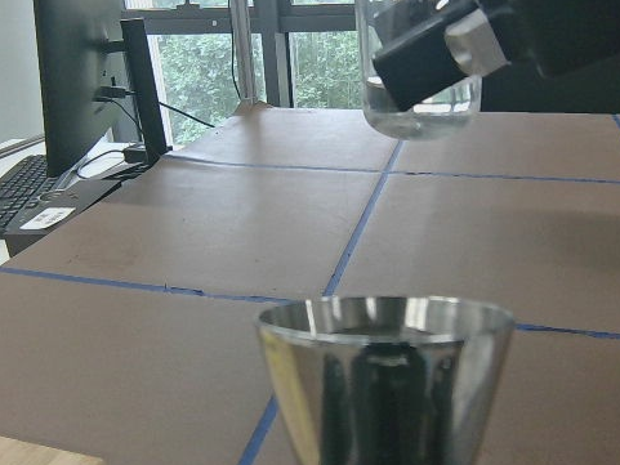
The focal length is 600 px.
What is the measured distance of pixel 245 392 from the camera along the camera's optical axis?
0.498 m

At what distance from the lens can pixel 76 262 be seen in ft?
2.380

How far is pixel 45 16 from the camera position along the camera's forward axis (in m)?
0.823

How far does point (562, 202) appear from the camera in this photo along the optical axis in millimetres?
807

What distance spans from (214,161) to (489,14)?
898mm

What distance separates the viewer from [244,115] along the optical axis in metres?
1.340

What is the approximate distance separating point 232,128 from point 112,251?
56.3cm

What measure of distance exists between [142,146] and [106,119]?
188mm

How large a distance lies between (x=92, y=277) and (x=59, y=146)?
0.307 meters

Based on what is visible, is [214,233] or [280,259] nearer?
[280,259]

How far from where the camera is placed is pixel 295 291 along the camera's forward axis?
637 millimetres

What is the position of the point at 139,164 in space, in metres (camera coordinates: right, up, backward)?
(-0.342, 0.138, -1.214)

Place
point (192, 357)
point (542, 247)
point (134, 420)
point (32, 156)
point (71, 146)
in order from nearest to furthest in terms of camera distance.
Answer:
point (134, 420) < point (192, 357) < point (542, 247) < point (71, 146) < point (32, 156)

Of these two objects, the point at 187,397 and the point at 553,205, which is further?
the point at 553,205

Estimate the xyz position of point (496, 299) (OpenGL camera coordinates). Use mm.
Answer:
(188, -67, -601)

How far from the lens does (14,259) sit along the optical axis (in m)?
0.740

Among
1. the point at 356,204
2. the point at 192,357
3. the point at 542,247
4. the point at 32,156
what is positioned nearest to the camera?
the point at 192,357

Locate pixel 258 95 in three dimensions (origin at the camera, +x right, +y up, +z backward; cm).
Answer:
(-12.5, 33.1, -144.2)

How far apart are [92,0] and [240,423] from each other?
82.6 centimetres

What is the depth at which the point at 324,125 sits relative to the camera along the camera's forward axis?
48.53 inches

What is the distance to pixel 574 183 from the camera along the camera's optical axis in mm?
866

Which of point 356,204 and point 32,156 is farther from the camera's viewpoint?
point 32,156

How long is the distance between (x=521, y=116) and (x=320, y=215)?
0.622 m
